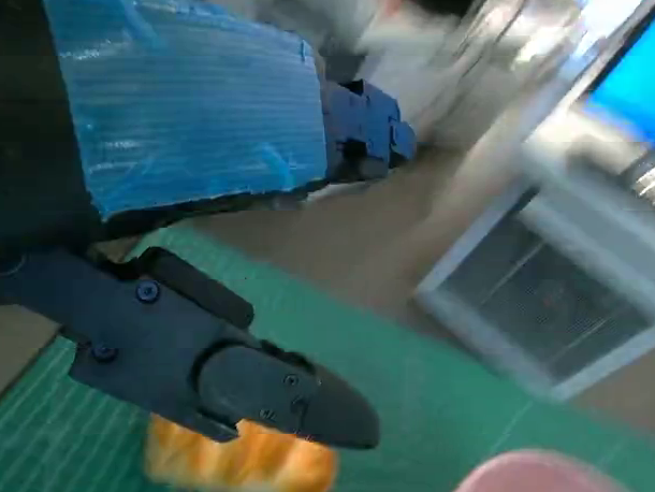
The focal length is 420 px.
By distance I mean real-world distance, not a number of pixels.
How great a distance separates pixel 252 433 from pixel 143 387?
17.3 centimetres

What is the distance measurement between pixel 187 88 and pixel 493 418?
0.388 m

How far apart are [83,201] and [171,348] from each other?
3.5 cm

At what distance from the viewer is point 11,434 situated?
0.220 meters

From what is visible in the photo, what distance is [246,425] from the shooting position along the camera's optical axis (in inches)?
9.15

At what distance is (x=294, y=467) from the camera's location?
9.11 inches

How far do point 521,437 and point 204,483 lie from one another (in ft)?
0.906

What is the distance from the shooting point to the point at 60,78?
0.169 ft

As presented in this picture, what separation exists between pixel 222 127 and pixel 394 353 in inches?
13.22

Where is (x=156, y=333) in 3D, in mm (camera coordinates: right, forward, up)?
(-32, 77, -16)

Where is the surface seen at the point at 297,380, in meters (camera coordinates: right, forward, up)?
(-0.006, 0.091, -0.029)

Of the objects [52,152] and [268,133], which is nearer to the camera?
[52,152]

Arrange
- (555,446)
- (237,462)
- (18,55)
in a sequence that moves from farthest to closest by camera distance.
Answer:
1. (555,446)
2. (237,462)
3. (18,55)

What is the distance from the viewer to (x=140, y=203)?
0.192 feet

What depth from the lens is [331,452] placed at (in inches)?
9.84

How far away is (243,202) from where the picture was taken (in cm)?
7.1

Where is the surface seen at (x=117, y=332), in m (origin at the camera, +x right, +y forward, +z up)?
(-0.037, 0.074, -0.015)

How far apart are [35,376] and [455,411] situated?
1.007 ft

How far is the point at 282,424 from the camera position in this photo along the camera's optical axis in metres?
0.090

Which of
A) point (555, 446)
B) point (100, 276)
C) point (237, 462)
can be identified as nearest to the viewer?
point (100, 276)

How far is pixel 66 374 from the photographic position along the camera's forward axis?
0.820 ft

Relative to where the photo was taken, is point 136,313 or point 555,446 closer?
point 136,313

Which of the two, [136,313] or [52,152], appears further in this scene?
[136,313]
